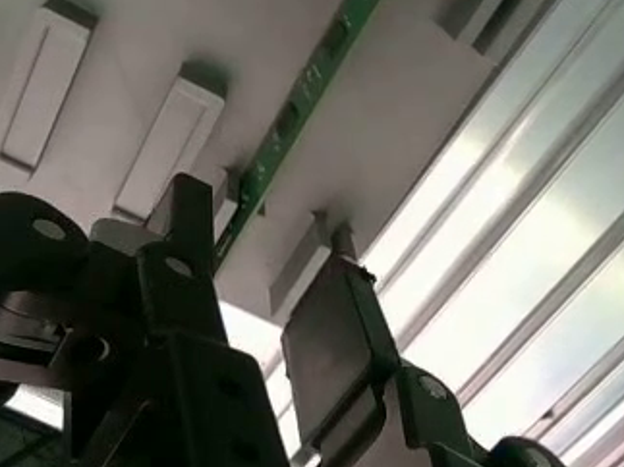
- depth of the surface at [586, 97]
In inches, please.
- 10.9 inches
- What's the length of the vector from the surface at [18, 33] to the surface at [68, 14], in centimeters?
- 2.2 centimeters
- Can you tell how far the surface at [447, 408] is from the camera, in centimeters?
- 12.5 centimeters
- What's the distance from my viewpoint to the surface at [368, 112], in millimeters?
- 265 millimeters
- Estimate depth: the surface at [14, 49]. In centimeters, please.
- 24.5 centimeters
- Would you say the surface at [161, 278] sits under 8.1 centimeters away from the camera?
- No
